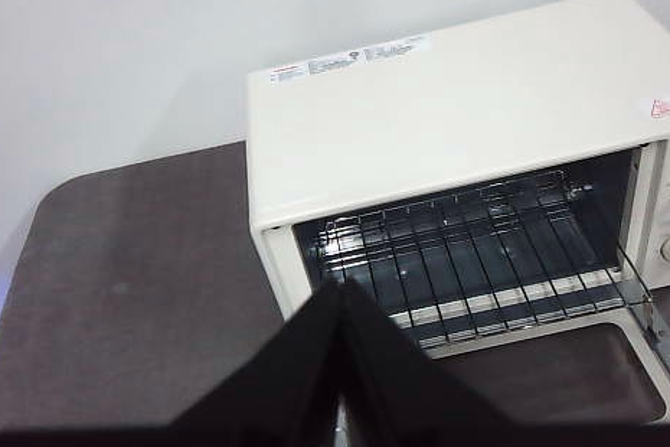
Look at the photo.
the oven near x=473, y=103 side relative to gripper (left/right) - right
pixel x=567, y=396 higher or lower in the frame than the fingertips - lower
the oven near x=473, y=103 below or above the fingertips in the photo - above
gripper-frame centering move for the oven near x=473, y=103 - right 10.4 cm; down 6.1 cm
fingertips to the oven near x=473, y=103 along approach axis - 39.6 cm
